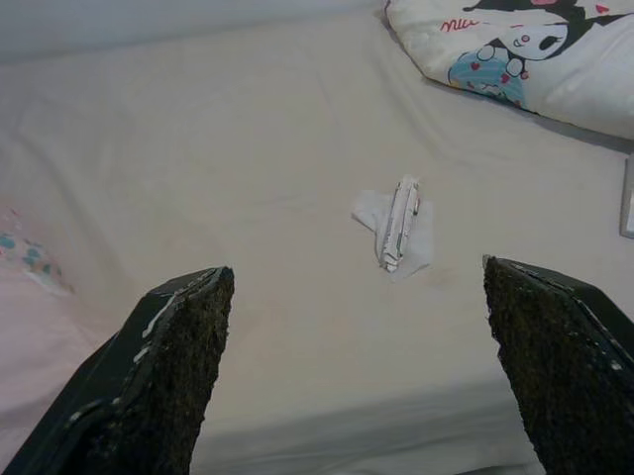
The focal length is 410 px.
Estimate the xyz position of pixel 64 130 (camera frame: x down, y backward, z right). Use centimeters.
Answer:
(-20.3, -75.7, -48.0)

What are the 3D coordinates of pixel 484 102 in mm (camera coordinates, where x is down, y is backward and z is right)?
(-216, -638, 265)

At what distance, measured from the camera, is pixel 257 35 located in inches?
35.52

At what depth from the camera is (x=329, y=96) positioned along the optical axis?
2.359 feet

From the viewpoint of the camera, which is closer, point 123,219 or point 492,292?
point 492,292

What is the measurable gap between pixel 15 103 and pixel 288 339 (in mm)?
817

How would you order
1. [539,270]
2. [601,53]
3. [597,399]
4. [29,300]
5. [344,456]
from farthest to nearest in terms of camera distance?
[601,53] → [344,456] → [29,300] → [539,270] → [597,399]

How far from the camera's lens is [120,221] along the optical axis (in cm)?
56.4

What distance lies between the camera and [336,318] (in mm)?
440

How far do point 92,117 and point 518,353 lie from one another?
2.872 feet

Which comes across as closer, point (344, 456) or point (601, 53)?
point (344, 456)

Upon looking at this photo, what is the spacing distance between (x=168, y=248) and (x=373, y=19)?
0.693 metres

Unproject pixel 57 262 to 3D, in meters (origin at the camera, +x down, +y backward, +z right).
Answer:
(0.033, -0.526, -0.343)

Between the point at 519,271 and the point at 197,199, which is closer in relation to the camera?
the point at 519,271

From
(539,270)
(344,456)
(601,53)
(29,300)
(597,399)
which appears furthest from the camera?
(601,53)

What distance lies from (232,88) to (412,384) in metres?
0.638

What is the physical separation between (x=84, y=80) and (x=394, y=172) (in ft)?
2.344

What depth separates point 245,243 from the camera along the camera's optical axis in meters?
0.520

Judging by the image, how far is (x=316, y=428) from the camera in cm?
40.7

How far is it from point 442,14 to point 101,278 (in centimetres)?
73.1

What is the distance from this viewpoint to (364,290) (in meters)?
0.456

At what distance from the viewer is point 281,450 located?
42.6 centimetres

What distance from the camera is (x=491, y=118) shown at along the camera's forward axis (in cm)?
61.3
